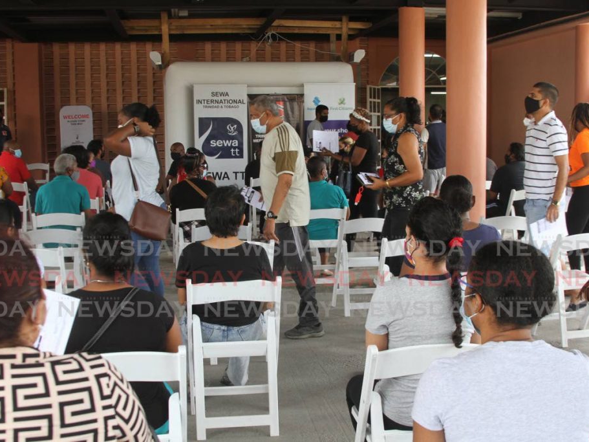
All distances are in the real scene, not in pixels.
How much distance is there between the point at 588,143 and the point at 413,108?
66.4 inches

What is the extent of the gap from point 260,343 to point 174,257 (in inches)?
158

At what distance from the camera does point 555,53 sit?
497 inches

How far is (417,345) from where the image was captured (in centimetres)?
232

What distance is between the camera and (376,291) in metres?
2.45

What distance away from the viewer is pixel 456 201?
3652 millimetres

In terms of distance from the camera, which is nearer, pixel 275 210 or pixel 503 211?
pixel 275 210

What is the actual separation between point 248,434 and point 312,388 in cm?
69

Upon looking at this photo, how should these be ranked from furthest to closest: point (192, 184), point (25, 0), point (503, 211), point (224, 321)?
point (25, 0), point (503, 211), point (192, 184), point (224, 321)

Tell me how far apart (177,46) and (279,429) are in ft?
38.8

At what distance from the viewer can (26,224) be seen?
315 inches

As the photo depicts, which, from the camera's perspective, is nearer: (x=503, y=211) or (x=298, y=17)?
(x=503, y=211)

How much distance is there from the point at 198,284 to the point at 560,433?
1954mm

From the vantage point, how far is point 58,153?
13.9 m

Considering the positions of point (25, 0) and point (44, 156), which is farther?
point (44, 156)

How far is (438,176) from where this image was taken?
8.92 metres

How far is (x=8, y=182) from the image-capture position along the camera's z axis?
502cm

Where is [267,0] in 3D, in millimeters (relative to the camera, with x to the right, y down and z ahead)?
(-406, -3364, 10595)

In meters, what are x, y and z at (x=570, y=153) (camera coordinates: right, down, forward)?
(2.23, -0.54, 5.59)

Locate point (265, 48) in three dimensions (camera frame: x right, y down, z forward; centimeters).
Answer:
(-60, -354, 1421)

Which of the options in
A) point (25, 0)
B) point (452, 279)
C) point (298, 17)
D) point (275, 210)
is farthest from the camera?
point (298, 17)

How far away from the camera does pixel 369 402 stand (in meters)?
2.25

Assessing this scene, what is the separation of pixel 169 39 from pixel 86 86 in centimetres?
193
